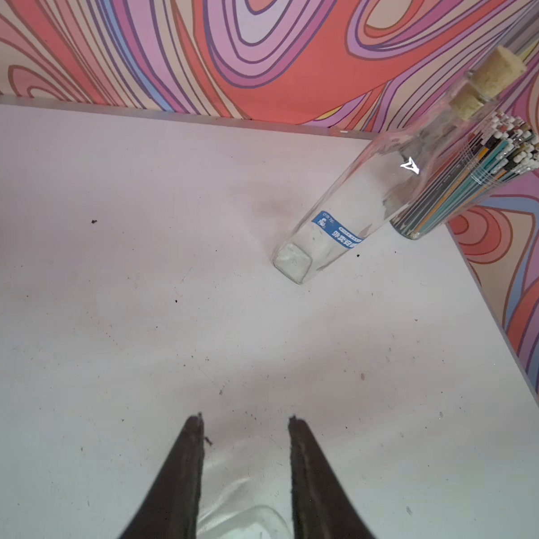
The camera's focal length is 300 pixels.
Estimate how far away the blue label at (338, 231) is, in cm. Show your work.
Real size ≈ 4.7 cm
Edges: (317, 216), (355, 244)
Size in the image = sqrt((355 - 317)^2 + (244 - 216)^2) = 47 px
Distance = focal length * real size / size in the image = 300 * 4.7 / 47 = 30.0 cm
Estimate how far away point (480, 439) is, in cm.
40.4
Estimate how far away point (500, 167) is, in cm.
38.1
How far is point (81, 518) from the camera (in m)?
0.238
